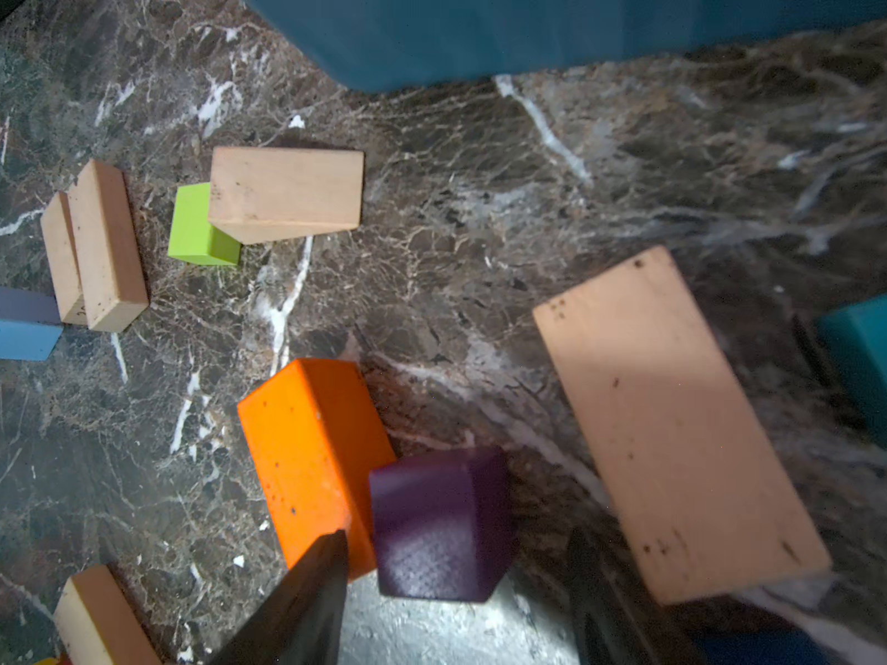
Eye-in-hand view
end-effector offset to the orange block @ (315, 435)	left: 0.04 m / up: 0.02 m / forward: 0.02 m
Cam view up-or-down from the gripper's centerline for the purple cube	up
